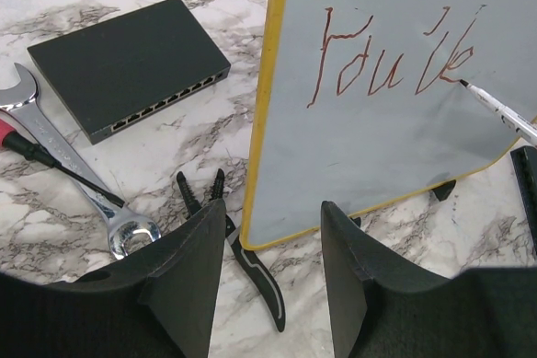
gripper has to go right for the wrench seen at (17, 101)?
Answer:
no
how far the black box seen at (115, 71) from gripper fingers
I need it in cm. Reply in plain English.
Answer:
From the end effector fingertips to the black box seen at (115, 71) it is 27.2 cm.
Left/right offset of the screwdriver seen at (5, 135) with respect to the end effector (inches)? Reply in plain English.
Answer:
To be in line with the screwdriver seen at (5, 135), the fingertips should slide 9.0 in left.
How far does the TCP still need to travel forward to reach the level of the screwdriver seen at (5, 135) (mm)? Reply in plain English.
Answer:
Counting only the direction the gripper points, the screwdriver seen at (5, 135) is ahead of the jaw tips by 127 mm.
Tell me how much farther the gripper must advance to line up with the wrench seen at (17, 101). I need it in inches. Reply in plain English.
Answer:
The axial distance from the jaws to the wrench seen at (17, 101) is 6.5 in.
